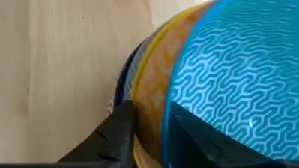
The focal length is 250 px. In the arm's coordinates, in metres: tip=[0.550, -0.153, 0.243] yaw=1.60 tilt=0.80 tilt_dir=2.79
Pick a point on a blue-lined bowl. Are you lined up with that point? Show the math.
Blue-lined bowl: at (251, 88)
Spot straight below the gripper: (74, 149)
Gap right in the image ~ 0.073 m
Gap up in the image ~ 0.024 m
Image right, in the arm's axes = (cos(yaw), sin(yaw)) = (cos(1.60), sin(1.60)) = (-0.029, 1.000)
Image up, in the arm's axes = (-sin(yaw), cos(yaw)) = (-1.000, -0.029)
Move = gap right * image right + gap up * image up = 0.073 * (-0.029, 1.000) + 0.024 * (-1.000, -0.029) = (-0.026, 0.072) m
Target = tip + move = (0.550, -0.153) + (-0.026, 0.072) = (0.524, -0.081) m
Length of the move = sqrt((-0.026)**2 + 0.072**2) = 0.077 m
Lined up (within 0.02 m)? 0.077 >= 0.02, so no
